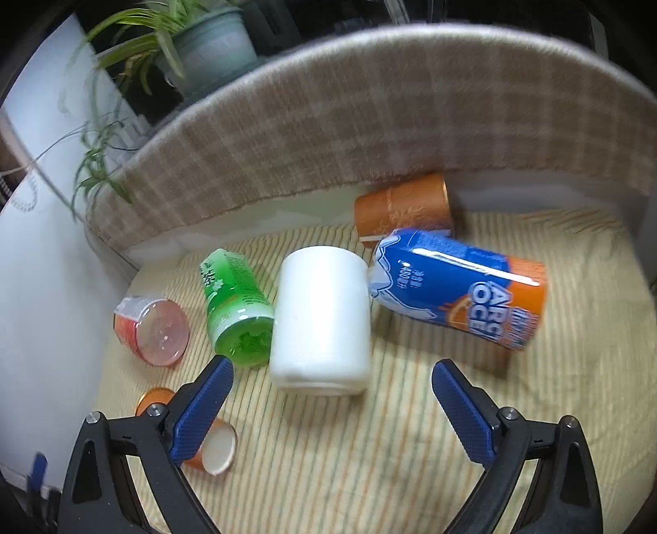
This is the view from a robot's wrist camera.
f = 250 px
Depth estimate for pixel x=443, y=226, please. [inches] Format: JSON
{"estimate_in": 7.4}
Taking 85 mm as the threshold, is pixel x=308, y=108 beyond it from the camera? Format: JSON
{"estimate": true}
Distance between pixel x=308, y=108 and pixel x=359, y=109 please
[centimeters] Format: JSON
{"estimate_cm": 4.2}
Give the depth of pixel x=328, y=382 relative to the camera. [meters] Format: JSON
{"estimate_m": 0.146}
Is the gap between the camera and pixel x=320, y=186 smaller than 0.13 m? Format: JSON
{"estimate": false}
